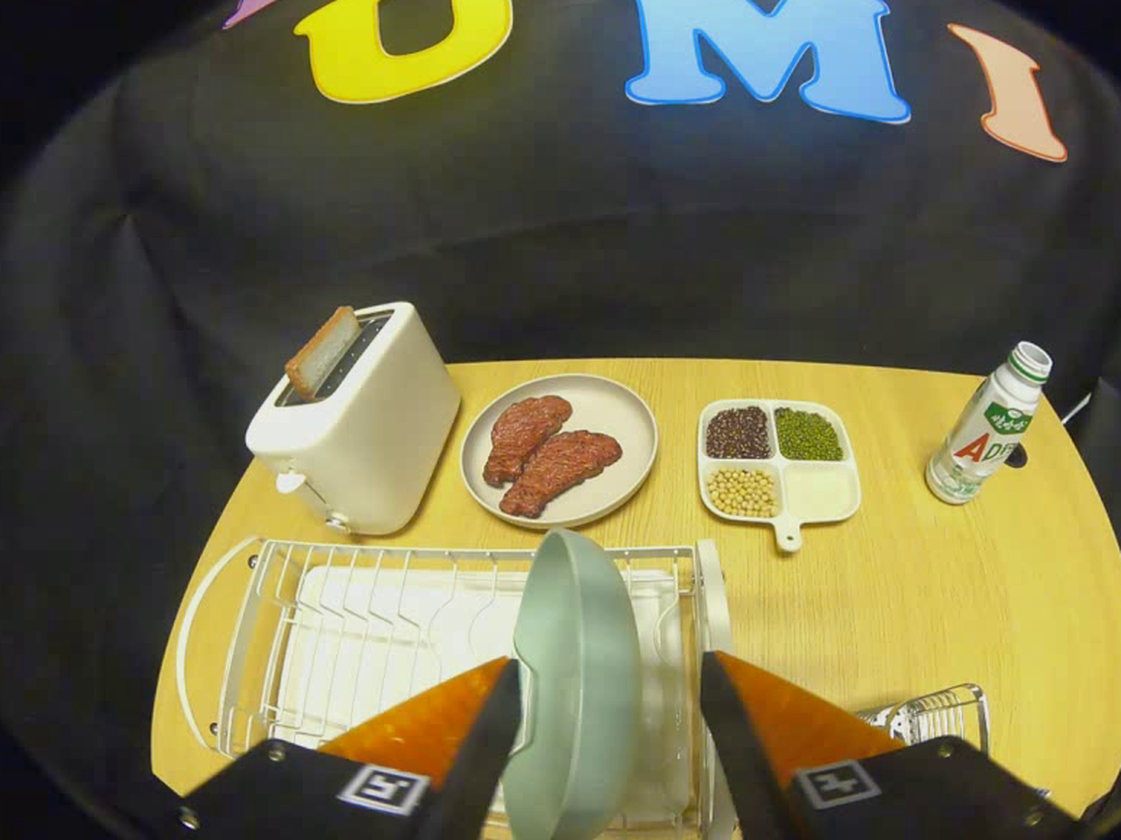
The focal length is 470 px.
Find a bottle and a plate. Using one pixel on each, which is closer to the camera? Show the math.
Bottle: at (1000, 412), depth: about 29.4 cm
Plate: at (607, 409), depth: about 49.7 cm
Comparison: 29.4 < 49.7
Closer to the camera: bottle
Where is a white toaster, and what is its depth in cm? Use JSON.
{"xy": [349, 445], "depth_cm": 33.7}
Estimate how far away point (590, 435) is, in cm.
46.4
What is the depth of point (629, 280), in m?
0.562
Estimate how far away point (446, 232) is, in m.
0.492
